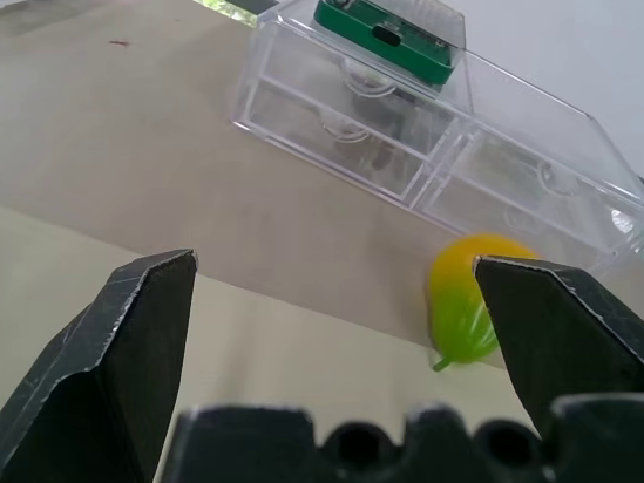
camera range to the spot at (415, 190) - 35.7cm.
sensor-to-spot at (313, 41) distance - 30.7cm.
closer to viewer the spot at (397, 408) vs the spot at (192, 58) - The spot at (397, 408).
the spot at (519, 229) depth estimate - 35.5cm.
the spot at (123, 358) depth value - 6.2cm.
